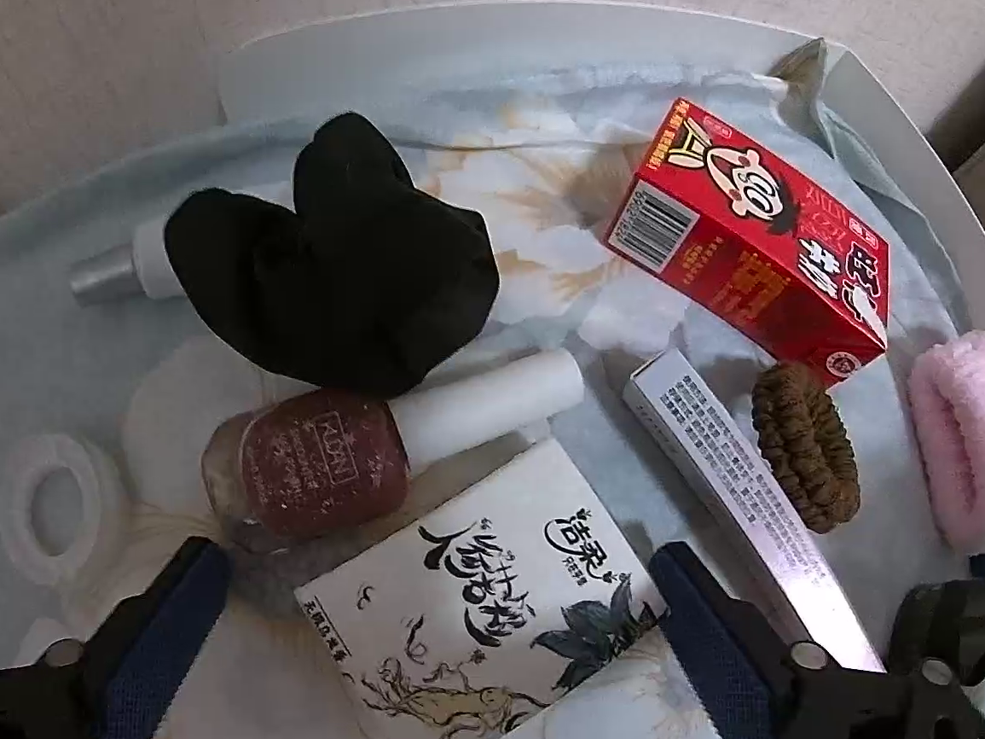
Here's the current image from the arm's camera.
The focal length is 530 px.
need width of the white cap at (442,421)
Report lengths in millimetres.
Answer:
13 millimetres.
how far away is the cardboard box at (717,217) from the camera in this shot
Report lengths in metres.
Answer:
0.10 metres.
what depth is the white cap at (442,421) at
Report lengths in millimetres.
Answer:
100 millimetres.
